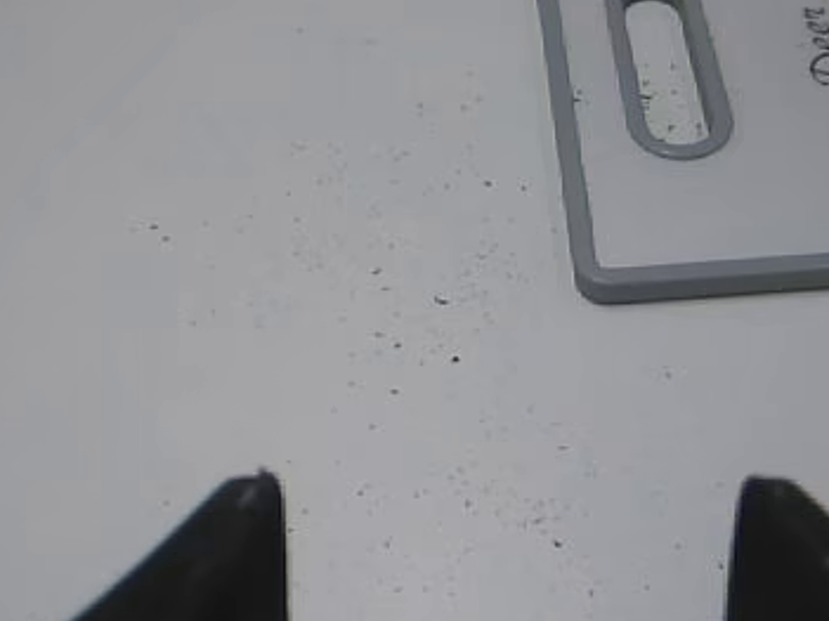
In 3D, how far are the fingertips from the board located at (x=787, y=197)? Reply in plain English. The gap between the jaw tips and the board located at (x=787, y=197) is about 32.7 centimetres.
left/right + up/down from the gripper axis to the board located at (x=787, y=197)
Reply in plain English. Aligning the claw with the board located at (x=787, y=197) in gripper coordinates takes 10.6 centimetres right and 5.6 centimetres down.
